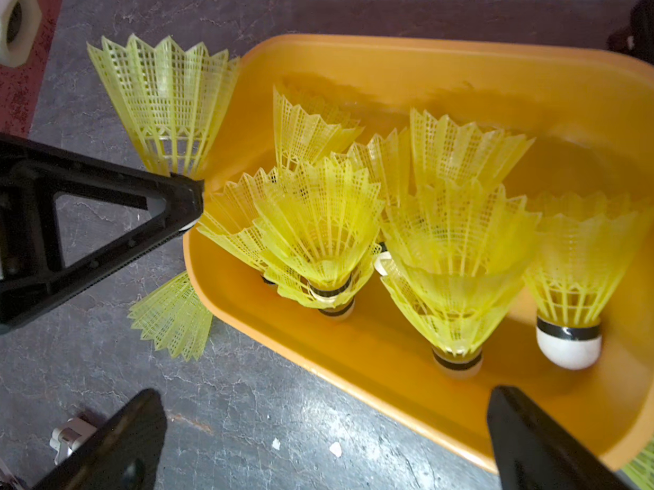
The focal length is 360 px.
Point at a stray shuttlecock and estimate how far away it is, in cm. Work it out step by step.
Position in the image: (170, 315)
Endpoints: (154, 291), (197, 358)
Size in the image = sqrt((197 - 154)^2 + (358 - 291)^2) = 80 px
Physical size ≈ 5.8 cm
Distance from the camera = focal length * physical size / size in the image = 360 * 5.8 / 80 = 26.1 cm
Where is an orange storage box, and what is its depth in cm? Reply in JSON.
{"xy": [623, 129], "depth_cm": 16.0}
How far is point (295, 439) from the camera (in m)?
0.255
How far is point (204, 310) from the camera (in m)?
0.277
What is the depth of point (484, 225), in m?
0.168
